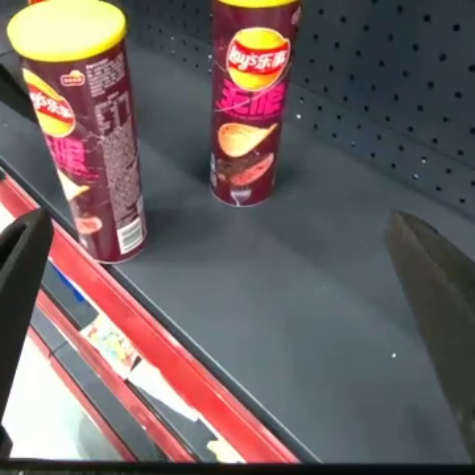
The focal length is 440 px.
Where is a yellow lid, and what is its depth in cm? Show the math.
Pixel: (62, 31)
Opposite edges: (7, 31), (124, 31)
Span in pixels = 124 - 7 = 117 px
Actual span ~ 7.0 cm
Distance from the camera = focal length * actual span / span in pixels = 440 * 7.0 / 117 = 26.3 cm
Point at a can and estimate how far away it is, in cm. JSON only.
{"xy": [256, 24], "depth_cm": 30.4}
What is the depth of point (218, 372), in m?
0.34
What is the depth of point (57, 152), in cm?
30.9
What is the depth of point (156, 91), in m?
0.60
